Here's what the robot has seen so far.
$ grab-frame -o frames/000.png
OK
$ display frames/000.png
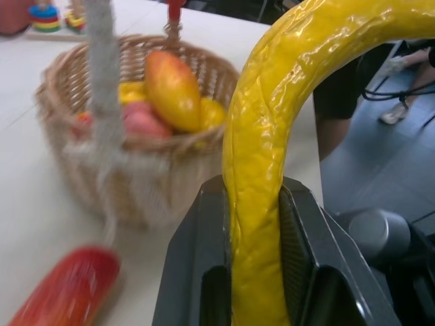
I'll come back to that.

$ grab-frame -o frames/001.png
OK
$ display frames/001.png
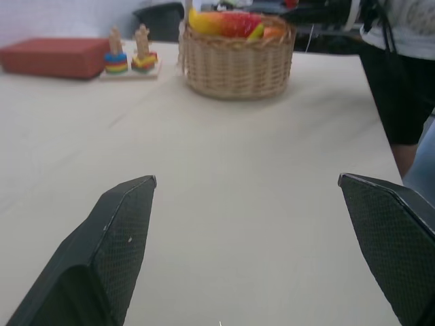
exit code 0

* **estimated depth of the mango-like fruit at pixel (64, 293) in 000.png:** 0.182 m.
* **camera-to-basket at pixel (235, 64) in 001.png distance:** 0.414 m.
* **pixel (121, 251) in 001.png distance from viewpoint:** 0.069 m.
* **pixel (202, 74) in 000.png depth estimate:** 0.329 m.
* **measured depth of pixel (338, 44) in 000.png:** 0.079 m.
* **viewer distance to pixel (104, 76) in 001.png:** 0.562 m.
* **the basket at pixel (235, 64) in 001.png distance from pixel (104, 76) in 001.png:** 0.305 m.
